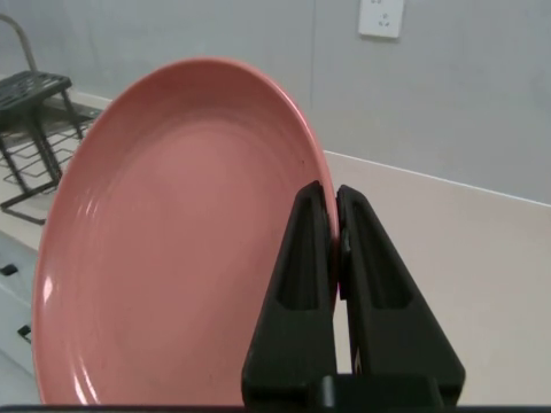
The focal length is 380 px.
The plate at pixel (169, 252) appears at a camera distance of 17 centimeters.
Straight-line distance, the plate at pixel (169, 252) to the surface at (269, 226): 5 centimeters.
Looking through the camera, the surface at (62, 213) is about 19 centimeters away.
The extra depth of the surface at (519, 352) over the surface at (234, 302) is 26 centimeters.
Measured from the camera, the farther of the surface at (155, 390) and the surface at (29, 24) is the surface at (29, 24).
